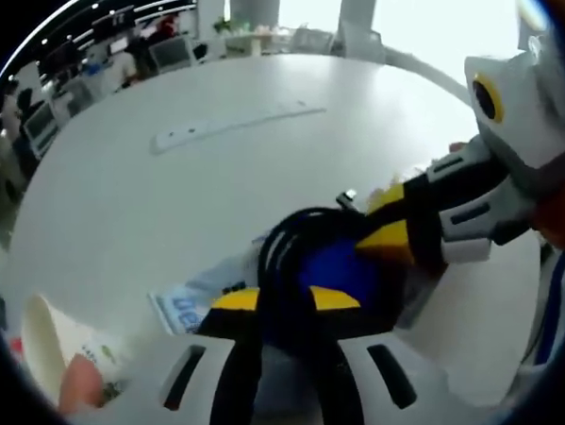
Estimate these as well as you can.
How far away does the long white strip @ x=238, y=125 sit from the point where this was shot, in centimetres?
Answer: 26.9 cm
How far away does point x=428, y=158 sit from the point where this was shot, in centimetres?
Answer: 26.3 cm
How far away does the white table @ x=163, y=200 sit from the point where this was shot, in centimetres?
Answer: 17.9 cm
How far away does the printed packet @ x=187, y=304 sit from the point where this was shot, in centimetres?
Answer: 10.6 cm
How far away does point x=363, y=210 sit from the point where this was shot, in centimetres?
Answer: 18.6 cm
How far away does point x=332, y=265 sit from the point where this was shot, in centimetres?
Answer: 13.5 cm
